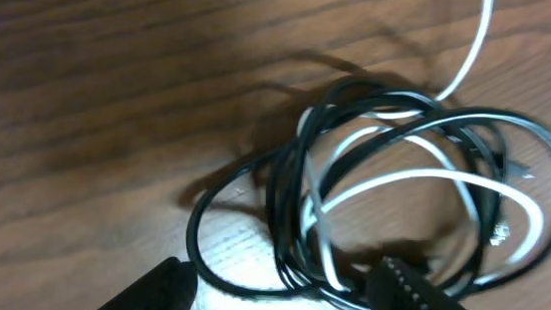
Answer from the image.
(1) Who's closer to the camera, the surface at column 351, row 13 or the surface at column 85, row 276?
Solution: The surface at column 85, row 276
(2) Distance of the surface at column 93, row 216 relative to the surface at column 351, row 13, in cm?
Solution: About 14.5 centimeters
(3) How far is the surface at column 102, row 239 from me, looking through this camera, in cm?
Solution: About 13.3 centimeters
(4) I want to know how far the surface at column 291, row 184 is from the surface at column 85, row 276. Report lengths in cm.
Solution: About 9.3 centimeters
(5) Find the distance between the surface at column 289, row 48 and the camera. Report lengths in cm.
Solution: About 14.7 centimeters
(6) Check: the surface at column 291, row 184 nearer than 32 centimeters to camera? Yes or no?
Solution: Yes
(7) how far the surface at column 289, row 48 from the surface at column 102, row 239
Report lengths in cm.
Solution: About 11.4 centimeters
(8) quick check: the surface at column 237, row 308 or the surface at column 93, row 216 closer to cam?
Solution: The surface at column 93, row 216
